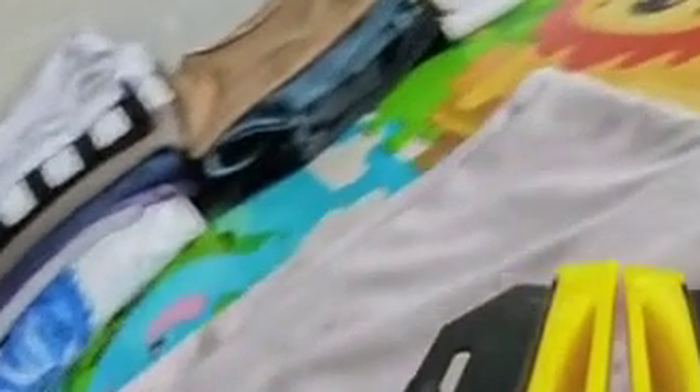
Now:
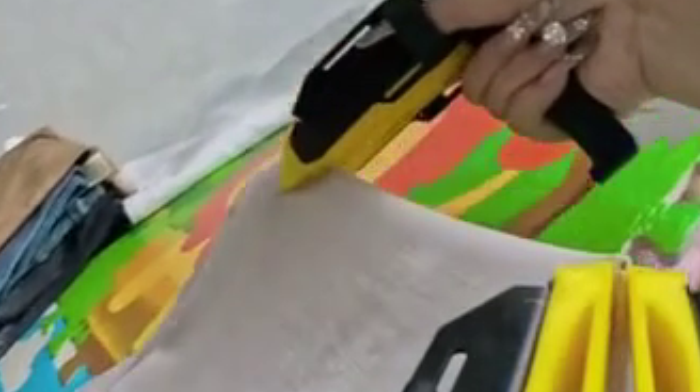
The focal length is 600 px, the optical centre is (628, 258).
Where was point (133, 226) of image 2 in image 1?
[453, 44]
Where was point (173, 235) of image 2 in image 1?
[514, 47]
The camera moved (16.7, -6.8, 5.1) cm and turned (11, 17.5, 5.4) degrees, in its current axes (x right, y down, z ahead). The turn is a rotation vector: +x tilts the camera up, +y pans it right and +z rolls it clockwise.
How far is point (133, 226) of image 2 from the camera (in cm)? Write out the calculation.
Same point in image 1: (453, 44)
Lens distortion: too large to triangulate
Depth ≈ 60.3 cm
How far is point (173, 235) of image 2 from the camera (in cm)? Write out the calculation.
Same point in image 1: (514, 47)
Lens distortion: too large to triangulate
Depth ≈ 54.1 cm
